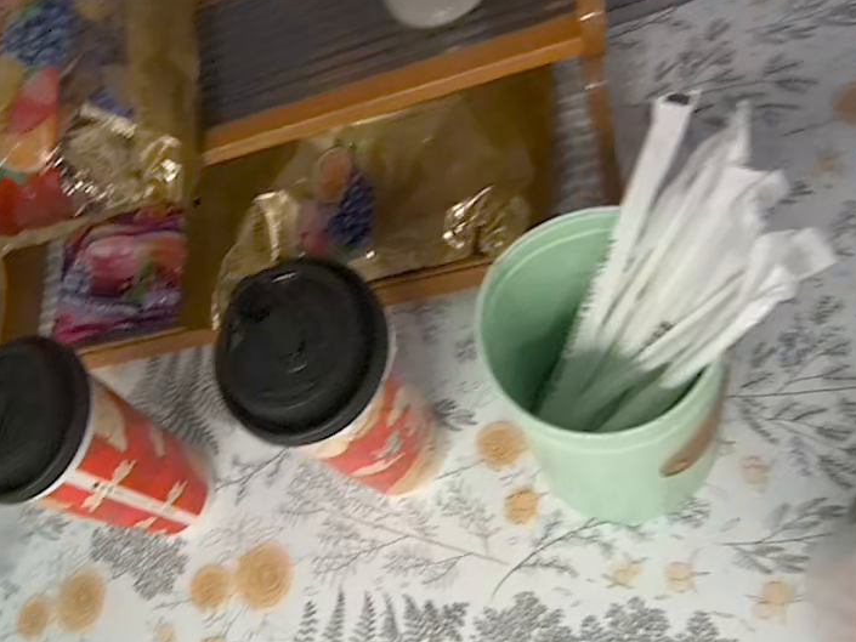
Operator: How far should the jaws open to grab the glossy round black lid at (304, 329)? Round it.
Robot: 0.08 m
Operator: depth of the glossy round black lid at (304, 329)
Round it.
Robot: 0.38 m
